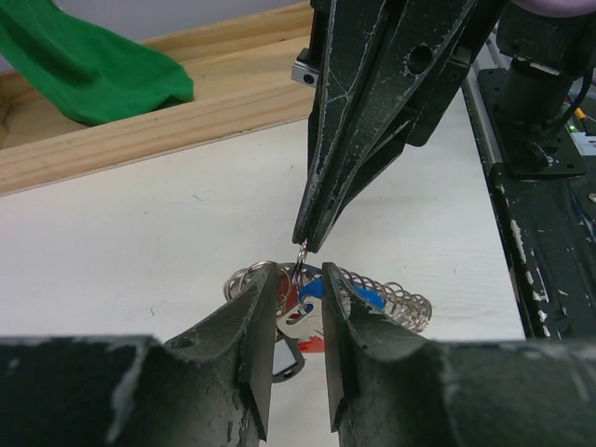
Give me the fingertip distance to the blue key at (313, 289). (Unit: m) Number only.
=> 0.011
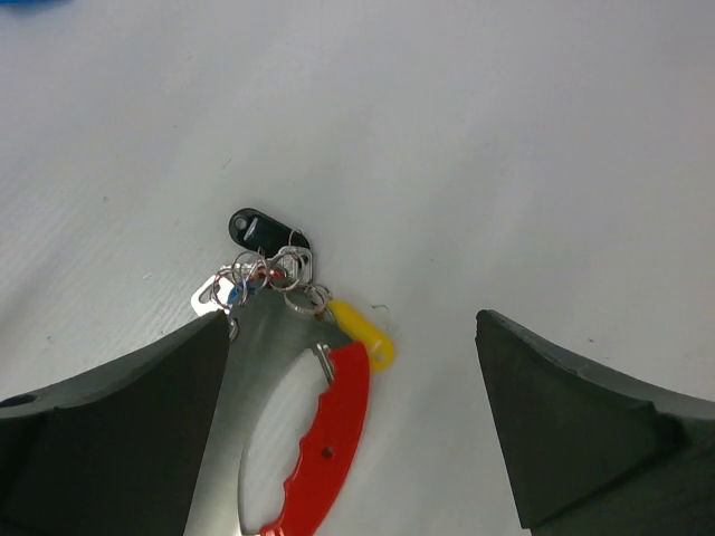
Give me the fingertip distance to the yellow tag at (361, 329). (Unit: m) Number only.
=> 0.088
